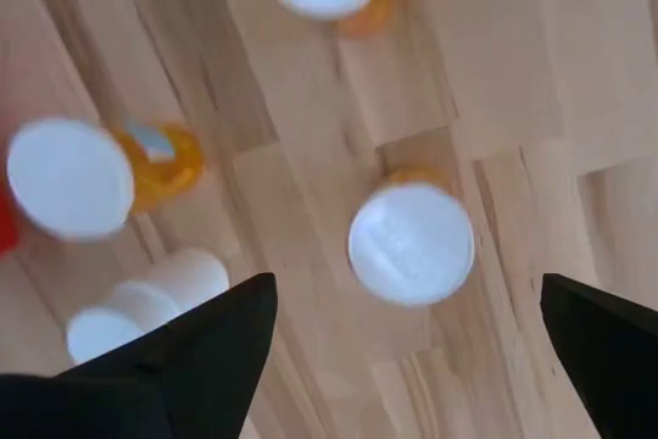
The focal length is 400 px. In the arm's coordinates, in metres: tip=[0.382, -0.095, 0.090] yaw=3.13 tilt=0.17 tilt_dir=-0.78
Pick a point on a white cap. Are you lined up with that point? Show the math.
White cap: pixel (410, 244)
Spot straight below the gripper: (417, 252)
Gap right in the image ≈ -0.003 m
Gap up in the image ≈ 0.003 m
Image right, in the arm's axes = (cos(yaw), sin(yaw)) = (cos(3.13), sin(3.13)) = (-1.000, 0.012)
Image up, in the arm's axes = (-sin(yaw), cos(yaw)) = (-0.012, -1.000)
Move = gap right × image right + gap up × image up = -0.003 × (-1.000, 0.012) + 0.003 × (-0.012, -1.000) = (0.003, -0.003) m
Goal = tip + move = (0.382, -0.095) + (0.003, -0.003) = (0.385, -0.098) m
Distance to move = √(0.003² + (-0.003)²) = 0.004 m
Lined up (within 0.02 m)? 0.004 < 0.02, so yes
